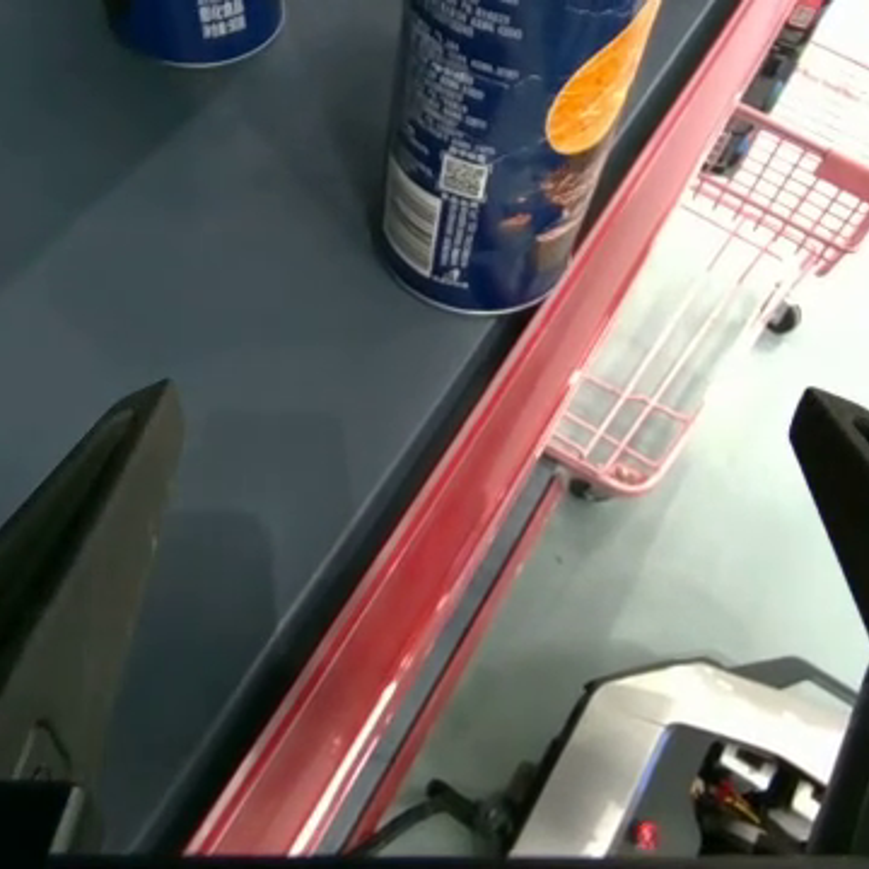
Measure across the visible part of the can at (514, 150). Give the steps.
Real size ≈ 5.9 cm
Edges: (389, 136), (603, 161)
Size in the image = √((603 - 389)² + (161 - 136)²) = 215 px
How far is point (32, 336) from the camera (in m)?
0.23
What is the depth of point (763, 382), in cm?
143.1
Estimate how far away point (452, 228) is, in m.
0.23
